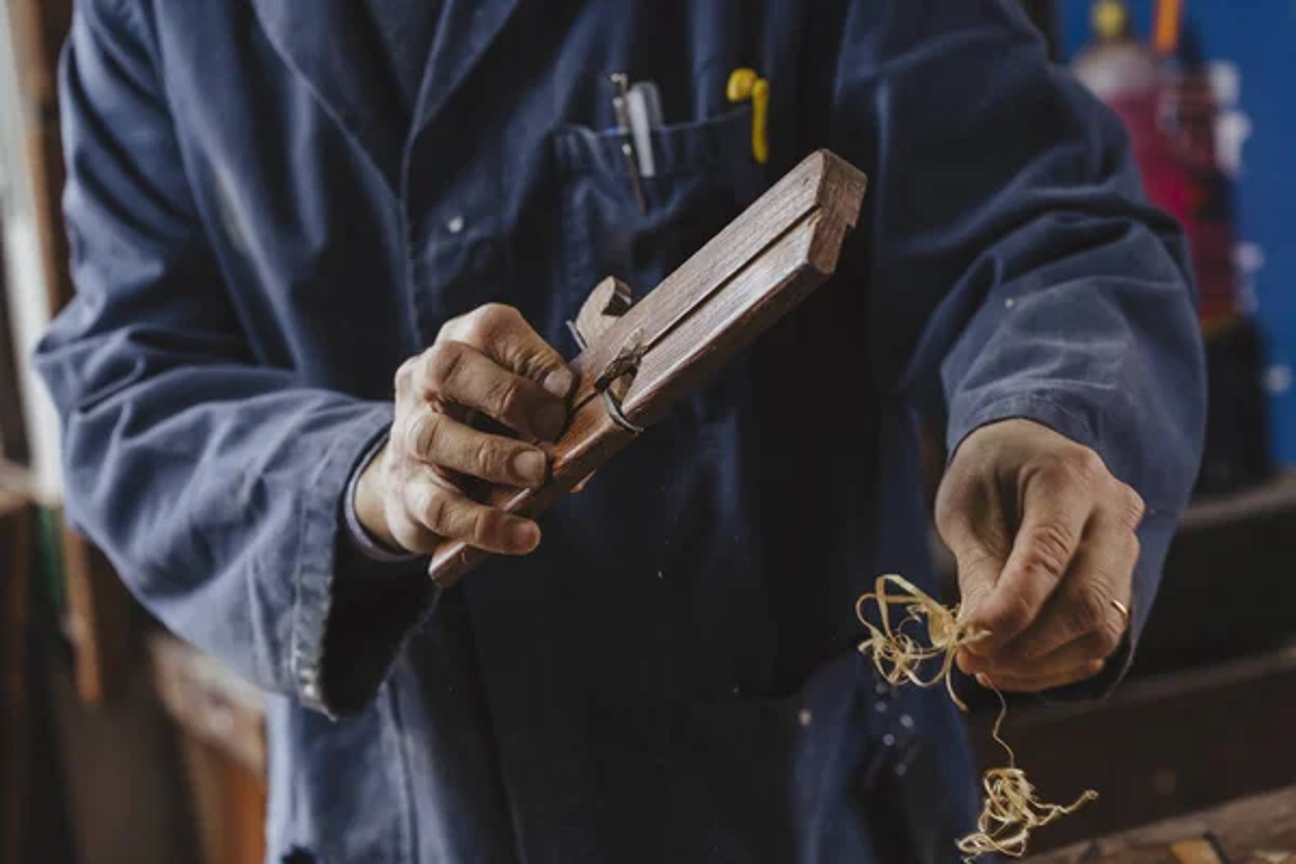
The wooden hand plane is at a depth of 806mm.
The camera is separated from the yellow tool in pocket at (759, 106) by 1020mm.
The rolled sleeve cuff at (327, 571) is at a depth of 975mm.
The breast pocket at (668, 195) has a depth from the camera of 1014mm.
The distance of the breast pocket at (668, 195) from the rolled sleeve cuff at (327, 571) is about 231mm.
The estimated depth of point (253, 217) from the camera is 1055mm.
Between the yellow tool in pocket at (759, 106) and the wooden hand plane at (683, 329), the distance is 245mm.
